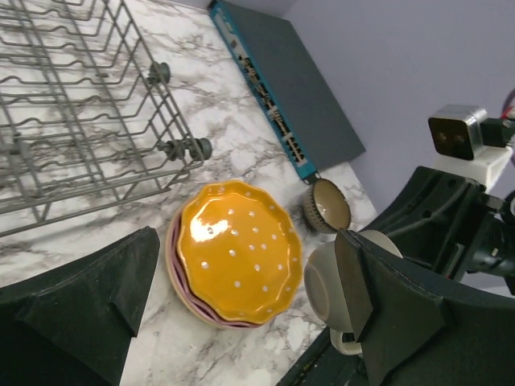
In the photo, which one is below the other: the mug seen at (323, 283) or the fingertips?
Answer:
the mug seen at (323, 283)
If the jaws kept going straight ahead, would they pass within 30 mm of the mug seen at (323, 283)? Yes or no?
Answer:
no
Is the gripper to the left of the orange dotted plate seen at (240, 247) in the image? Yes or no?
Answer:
no
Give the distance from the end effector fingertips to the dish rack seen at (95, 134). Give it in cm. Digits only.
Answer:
35.7
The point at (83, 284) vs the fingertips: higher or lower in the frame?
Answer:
lower
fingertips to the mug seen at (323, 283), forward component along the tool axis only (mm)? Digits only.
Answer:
6
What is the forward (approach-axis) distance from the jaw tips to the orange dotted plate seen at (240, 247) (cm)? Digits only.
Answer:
14.4
